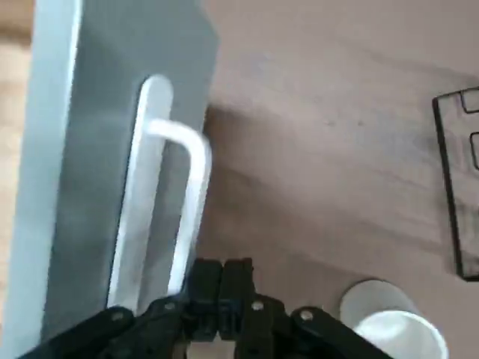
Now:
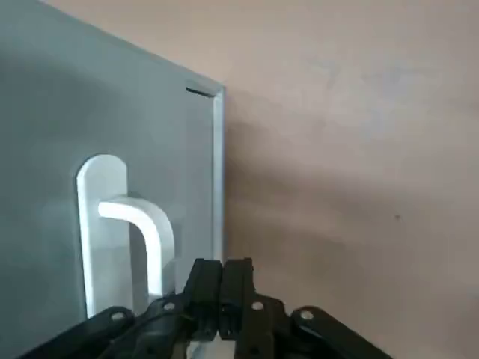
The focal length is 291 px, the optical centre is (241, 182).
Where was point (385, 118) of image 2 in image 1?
[247, 96]
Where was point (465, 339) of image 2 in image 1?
[287, 296]
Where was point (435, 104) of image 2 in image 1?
[287, 91]
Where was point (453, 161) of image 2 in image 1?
[294, 142]
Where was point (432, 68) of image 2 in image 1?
[287, 61]
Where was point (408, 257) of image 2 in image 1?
[252, 221]
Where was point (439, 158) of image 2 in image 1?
[285, 138]
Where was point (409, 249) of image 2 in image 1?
[254, 213]
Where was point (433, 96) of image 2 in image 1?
[286, 84]
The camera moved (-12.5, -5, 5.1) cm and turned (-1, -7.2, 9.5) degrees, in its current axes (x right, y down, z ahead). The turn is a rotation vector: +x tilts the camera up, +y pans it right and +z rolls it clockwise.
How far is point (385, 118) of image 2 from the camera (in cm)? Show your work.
Same point in image 1: (247, 96)
Lens distortion: small
Corrected for the turn = (247, 96) rotated by (1, 7.2, -9.5) degrees = (269, 87)
Parallax in x = 269 - 385 = -116 px
Pixels from centre = 269 - 241 = 28 px
Depth = (focal length * move right - pixels from centre * move ahead) / parallax = (291 * (-12.5) - 28 * 5.1) / (-116) = (-3637.5 - 142.8) / (-116) = -3780.3 / (-116) = 32.6 cm
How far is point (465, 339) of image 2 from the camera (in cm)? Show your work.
Same point in image 1: (287, 296)
Lens distortion: small
Corrected for the turn = (287, 296) rotated by (1, 7.2, -9.5) degrees = (343, 281)
Parallax in x = 343 - 465 = -122 px
Pixels from centre = 343 - 241 = 102 px
Depth = (focal length * move right - pixels from centre * move ahead) / parallax = (291 * (-12.5) - 102 * 5.1) / (-122) = (-3637.5 - 520.2) / (-122) = -4157.7 / (-122) = 34.1 cm
